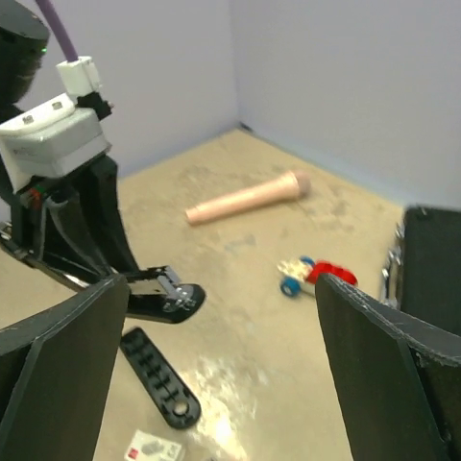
Would the hand remain short of the black case at (458, 279) following a 400 millimeters forward move along its axis?
A: No
B: Yes
A
Gripper needs to go left or right to reach the tiny white box at (146, 447)?
A: left
B: right
A
How much distance separates the camera from the tiny white box at (146, 447)?
A: 727 millimeters
B: 204 millimeters
C: 385 millimeters
D: 108 millimeters
C
How far left or right should I steer the arm to line up with the black case at (458, 279)?
A: left: 282 millimeters
B: right: 282 millimeters
B
